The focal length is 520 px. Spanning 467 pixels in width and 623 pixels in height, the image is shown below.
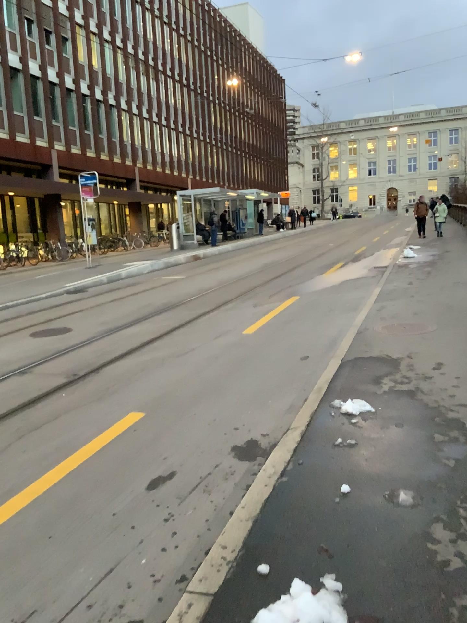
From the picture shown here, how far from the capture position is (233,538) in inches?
99.3

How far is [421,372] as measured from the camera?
4.64m

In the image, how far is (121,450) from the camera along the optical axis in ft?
12.4

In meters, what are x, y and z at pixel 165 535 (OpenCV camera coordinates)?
(-0.35, 1.20, 2.71)

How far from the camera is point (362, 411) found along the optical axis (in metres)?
3.86

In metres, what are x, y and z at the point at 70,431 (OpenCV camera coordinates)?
(-1.31, 1.02, 4.20)

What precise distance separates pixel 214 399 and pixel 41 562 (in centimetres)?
229

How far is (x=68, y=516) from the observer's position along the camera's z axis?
2.99m

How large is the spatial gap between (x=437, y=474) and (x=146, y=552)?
1613mm

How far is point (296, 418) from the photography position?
392 cm

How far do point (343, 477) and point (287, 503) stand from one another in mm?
402

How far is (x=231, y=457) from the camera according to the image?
11.6 ft

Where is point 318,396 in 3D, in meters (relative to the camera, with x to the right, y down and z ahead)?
(0.71, 0.76, 4.27)

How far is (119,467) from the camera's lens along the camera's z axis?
353 cm

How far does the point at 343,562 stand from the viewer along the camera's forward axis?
2242mm

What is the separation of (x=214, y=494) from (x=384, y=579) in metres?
1.20
